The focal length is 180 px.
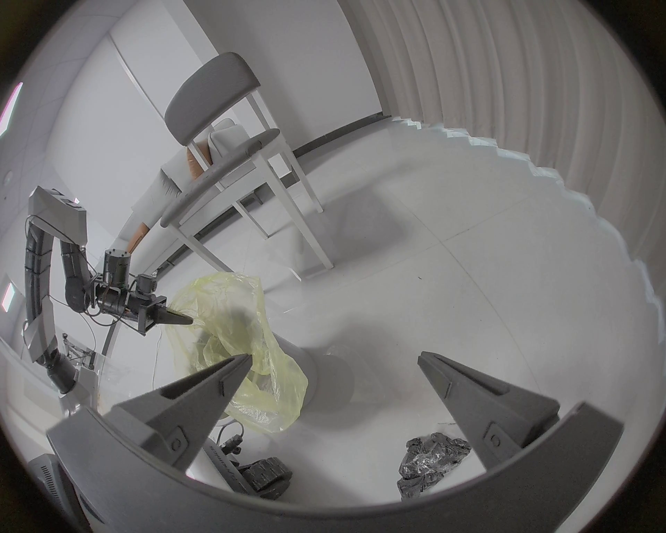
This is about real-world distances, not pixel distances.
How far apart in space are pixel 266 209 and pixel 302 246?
0.634 metres

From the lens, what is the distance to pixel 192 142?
52.9cm

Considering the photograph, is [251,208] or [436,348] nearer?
[436,348]

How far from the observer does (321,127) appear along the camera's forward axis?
1.626 metres

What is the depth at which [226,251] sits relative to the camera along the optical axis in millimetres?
1090

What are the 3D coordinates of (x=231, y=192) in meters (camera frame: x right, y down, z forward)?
(-0.241, -0.178, 0.380)

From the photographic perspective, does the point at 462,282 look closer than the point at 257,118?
Yes

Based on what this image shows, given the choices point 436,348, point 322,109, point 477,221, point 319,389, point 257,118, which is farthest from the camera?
point 322,109

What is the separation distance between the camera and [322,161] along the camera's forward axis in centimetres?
134.8

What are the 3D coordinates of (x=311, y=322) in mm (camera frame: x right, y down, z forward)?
(-61, 169, 527)

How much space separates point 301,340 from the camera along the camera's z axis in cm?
50.2

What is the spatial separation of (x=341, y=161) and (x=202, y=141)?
3.241 feet

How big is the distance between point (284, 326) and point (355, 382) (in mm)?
286

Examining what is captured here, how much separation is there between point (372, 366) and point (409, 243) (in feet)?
1.258

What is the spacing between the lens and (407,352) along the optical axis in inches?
14.68

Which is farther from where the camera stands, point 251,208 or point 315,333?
point 251,208

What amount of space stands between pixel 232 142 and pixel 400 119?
5.110 feet

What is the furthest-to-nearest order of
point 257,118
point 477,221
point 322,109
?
point 322,109 → point 257,118 → point 477,221

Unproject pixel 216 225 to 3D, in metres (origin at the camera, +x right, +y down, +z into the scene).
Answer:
(-1.115, -0.404, 1.540)

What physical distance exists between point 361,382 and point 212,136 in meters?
1.469

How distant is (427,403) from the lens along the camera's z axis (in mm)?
290

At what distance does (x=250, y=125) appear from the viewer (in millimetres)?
928

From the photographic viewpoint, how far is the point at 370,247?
607 millimetres
